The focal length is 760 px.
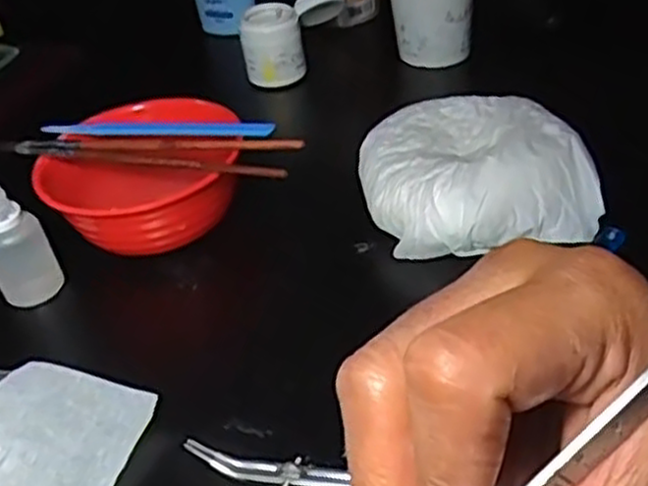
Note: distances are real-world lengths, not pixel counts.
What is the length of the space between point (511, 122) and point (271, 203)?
0.489 ft

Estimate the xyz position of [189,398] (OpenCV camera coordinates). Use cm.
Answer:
(-6.8, 7.8, 40.1)

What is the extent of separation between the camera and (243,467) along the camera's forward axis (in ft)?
1.03

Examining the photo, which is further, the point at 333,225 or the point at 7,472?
the point at 333,225

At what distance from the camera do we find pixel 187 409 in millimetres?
398

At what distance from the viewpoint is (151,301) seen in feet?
1.39

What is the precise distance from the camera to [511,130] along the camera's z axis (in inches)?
16.15

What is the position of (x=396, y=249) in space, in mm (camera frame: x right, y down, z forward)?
(39, 3, 404)

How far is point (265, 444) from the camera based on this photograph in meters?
0.33

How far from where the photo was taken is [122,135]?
1.440ft

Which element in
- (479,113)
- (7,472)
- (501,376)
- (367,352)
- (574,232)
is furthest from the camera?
(479,113)

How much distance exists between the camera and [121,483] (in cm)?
32.2

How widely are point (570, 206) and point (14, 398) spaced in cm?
27.5

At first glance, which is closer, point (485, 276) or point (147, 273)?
point (485, 276)

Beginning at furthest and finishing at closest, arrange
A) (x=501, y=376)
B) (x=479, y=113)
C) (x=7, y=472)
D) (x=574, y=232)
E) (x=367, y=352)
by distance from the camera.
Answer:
(x=479, y=113)
(x=574, y=232)
(x=7, y=472)
(x=367, y=352)
(x=501, y=376)

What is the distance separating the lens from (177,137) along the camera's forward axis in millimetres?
430

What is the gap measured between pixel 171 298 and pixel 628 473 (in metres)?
0.30

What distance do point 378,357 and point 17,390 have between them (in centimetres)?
22.2

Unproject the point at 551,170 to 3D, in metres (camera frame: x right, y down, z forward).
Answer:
(0.119, -0.038, 0.388)

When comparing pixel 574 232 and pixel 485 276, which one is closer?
pixel 485 276

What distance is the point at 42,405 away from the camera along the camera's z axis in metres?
0.34

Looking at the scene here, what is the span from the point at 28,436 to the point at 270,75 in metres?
0.32

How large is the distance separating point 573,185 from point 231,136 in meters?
0.19
